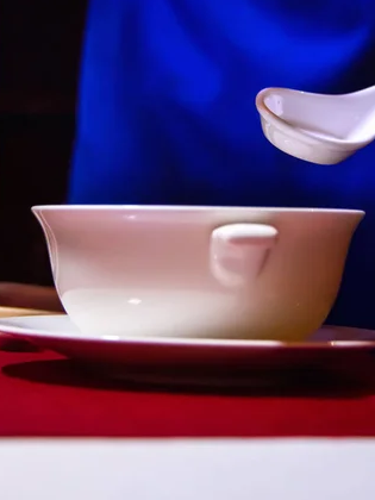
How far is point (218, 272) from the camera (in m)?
0.72
